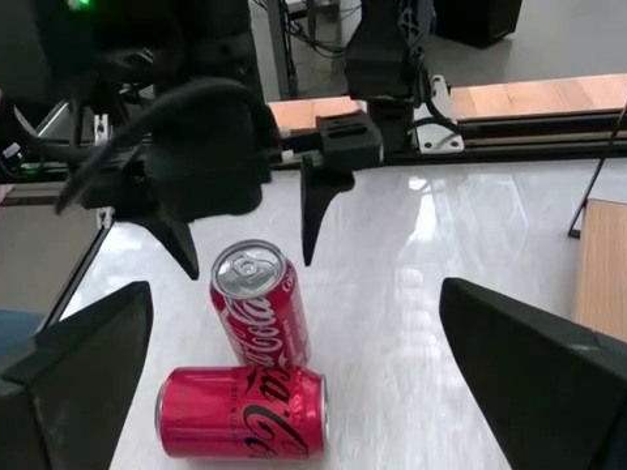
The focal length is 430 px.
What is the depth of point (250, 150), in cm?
18.7
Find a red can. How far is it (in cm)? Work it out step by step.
Location: (235, 411)
Endpoints: (156, 411), (327, 414)
Size in pixels = √((327 − 156)² + (414 − 411)²) = 171 px
Physical size ≈ 12.4 cm
Depth = focal length × physical size ÷ size in pixels = 430 × 12.4 ÷ 171 = 31.2 cm
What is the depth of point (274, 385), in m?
0.30
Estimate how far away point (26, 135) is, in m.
0.71
